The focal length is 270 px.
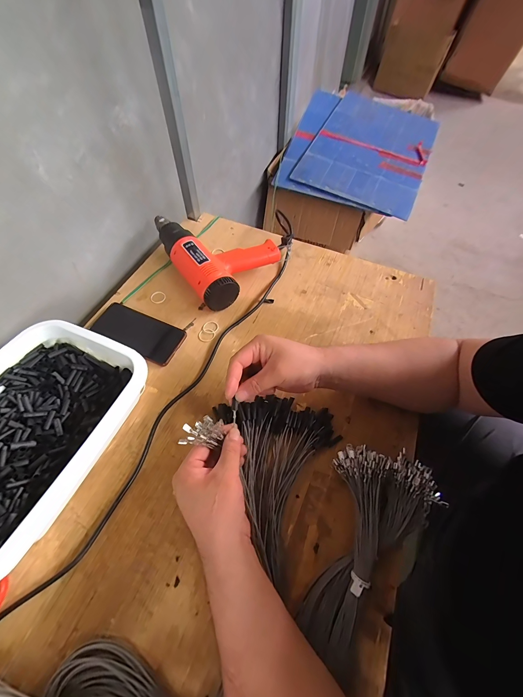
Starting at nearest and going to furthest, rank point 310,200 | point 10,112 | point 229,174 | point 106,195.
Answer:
1. point 10,112
2. point 106,195
3. point 229,174
4. point 310,200

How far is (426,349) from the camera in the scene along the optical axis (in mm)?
396

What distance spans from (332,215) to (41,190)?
108.5cm

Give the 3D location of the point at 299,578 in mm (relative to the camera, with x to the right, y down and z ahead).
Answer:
(47, 280, 336)

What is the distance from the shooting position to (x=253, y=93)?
102.5 cm

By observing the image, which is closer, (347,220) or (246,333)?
(246,333)

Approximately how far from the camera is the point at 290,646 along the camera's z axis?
26.2 cm

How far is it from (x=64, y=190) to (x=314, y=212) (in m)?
1.023

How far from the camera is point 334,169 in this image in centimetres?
125.4

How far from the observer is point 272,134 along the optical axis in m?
1.291

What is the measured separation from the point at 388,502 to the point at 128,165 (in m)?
0.757

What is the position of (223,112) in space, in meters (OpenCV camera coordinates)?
(-0.120, -0.742, 0.861)

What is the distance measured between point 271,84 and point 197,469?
1505mm

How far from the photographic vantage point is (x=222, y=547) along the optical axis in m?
0.266

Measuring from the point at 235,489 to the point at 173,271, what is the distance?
17.96 inches

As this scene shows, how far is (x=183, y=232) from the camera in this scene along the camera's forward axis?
22.23 inches

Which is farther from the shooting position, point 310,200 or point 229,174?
point 310,200

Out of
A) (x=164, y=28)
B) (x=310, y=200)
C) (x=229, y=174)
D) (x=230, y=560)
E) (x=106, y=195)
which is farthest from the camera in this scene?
(x=310, y=200)

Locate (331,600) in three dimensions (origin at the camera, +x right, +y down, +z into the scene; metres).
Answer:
(0.080, 0.288, 0.315)

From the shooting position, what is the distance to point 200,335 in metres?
0.511

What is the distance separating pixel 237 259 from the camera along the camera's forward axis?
0.551m

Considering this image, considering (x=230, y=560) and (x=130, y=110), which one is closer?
(x=230, y=560)

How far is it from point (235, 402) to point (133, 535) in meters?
0.216
